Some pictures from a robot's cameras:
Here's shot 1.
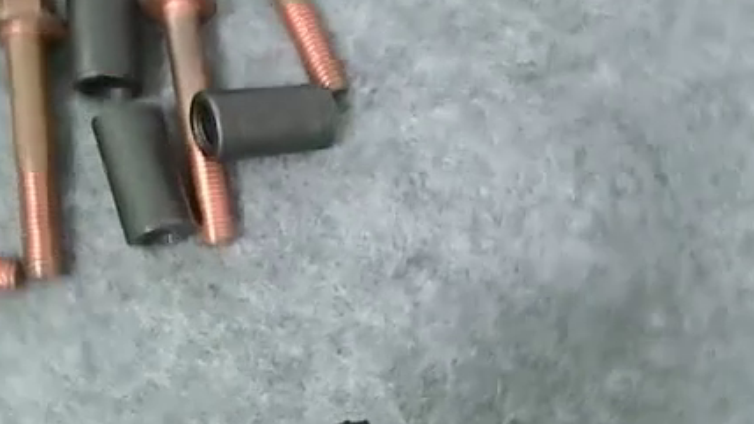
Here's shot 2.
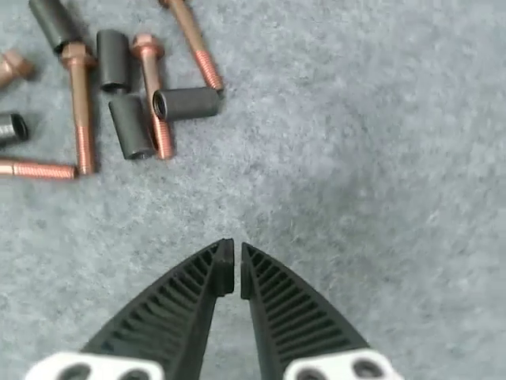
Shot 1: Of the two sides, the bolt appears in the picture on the left.
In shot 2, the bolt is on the left.
